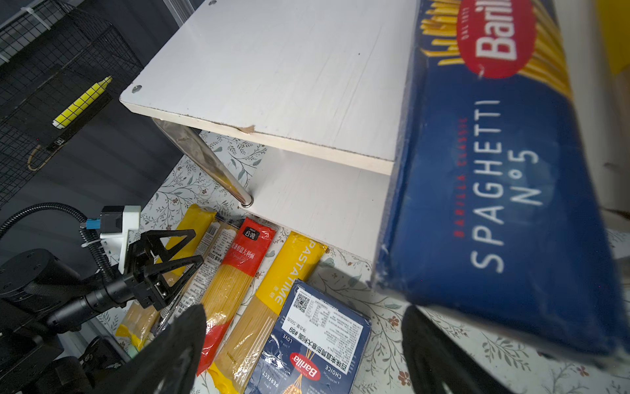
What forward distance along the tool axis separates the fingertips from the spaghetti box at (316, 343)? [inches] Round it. 6 inches
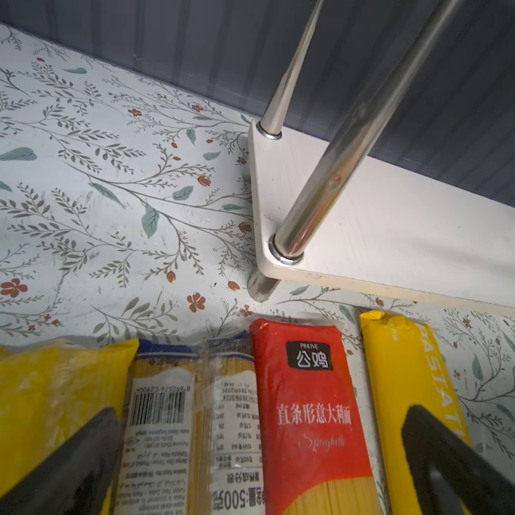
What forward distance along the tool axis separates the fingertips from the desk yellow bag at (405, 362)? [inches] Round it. 5 inches
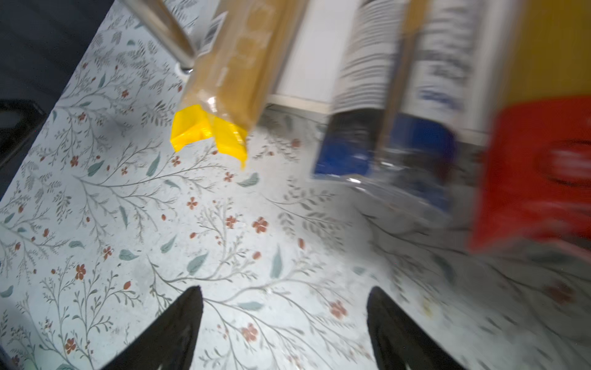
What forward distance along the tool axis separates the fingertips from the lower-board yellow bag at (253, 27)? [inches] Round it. 5 inches
